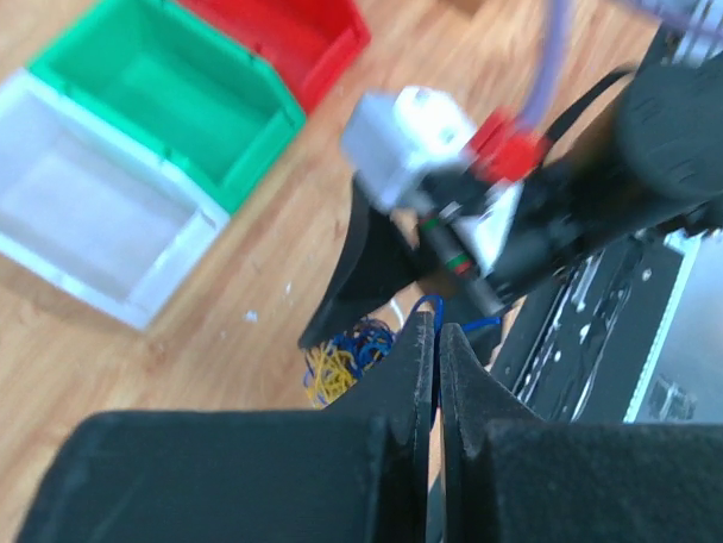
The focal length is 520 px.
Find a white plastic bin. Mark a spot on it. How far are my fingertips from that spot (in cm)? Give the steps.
Where the fingertips would meet: pixel (435, 326), depth ≈ 14.9 cm
White plastic bin: pixel (42, 180), depth ≈ 44.7 cm
Forward = object depth − fingertip depth = 44.7 − 14.9 = 29.8 cm
Right of the fingertips ≈ -34.9 cm
Down from the fingertips ≈ -9.1 cm
Total distance = √(forward² + right² + down²) = √(29.8² + (-34.9)² + (-9.1)²) = 46.8 cm
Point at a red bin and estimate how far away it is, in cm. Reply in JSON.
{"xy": [283, 12], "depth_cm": 54.8}
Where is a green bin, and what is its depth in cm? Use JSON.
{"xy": [150, 69], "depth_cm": 49.6}
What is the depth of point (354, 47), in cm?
52.8
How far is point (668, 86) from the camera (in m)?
0.20
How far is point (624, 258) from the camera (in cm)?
59.2
